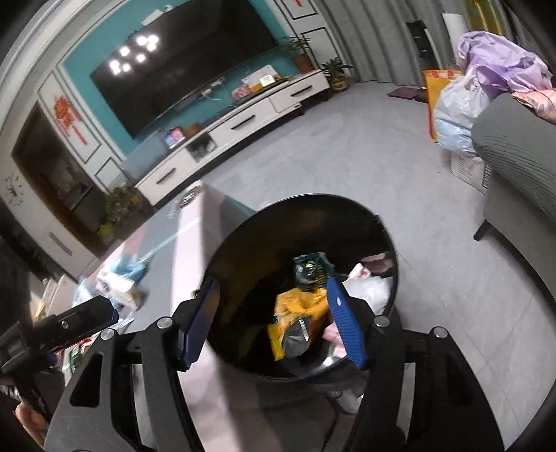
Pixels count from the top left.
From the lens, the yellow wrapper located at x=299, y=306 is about 311 millimetres away.
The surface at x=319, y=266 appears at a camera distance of 328 millimetres.
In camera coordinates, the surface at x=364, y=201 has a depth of 789 millimetres.
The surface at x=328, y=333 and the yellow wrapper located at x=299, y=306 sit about 64 millimetres from each other.
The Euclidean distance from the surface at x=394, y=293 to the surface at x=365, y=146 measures 1085 millimetres.
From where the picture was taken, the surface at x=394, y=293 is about 141 millimetres away.
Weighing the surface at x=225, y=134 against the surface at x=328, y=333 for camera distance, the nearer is the surface at x=328, y=333.
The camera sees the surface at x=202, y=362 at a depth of 184 millimetres.
